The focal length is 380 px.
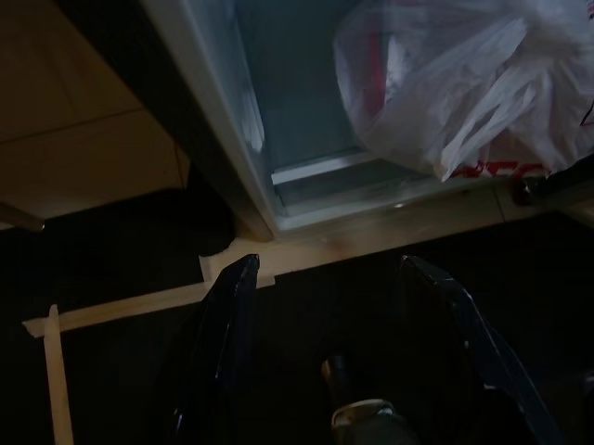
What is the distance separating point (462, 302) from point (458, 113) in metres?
0.25

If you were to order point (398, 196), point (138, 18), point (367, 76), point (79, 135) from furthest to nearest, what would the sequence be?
point (79, 135)
point (398, 196)
point (367, 76)
point (138, 18)

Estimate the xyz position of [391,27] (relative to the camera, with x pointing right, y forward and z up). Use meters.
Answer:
(0.080, 0.330, 0.170)

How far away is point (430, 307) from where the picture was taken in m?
0.09

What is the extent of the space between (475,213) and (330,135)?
0.43 metres

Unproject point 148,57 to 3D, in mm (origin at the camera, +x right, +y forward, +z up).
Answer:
(-58, 142, 62)

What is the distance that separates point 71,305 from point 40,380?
0.14 metres

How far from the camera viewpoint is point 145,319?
0.69 meters

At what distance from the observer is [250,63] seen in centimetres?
45.4

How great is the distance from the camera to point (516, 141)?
33.2 centimetres

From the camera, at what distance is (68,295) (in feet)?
2.28

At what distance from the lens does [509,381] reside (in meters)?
0.07

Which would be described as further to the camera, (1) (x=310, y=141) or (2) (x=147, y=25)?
(1) (x=310, y=141)

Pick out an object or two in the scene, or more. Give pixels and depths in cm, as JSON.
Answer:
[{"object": "bag", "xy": [464, 83], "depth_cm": 27.0}]

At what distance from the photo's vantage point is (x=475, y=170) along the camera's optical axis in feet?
1.18

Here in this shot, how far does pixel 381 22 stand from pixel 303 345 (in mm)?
533

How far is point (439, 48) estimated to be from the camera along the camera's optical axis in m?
0.29

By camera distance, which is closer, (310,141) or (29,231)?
(310,141)
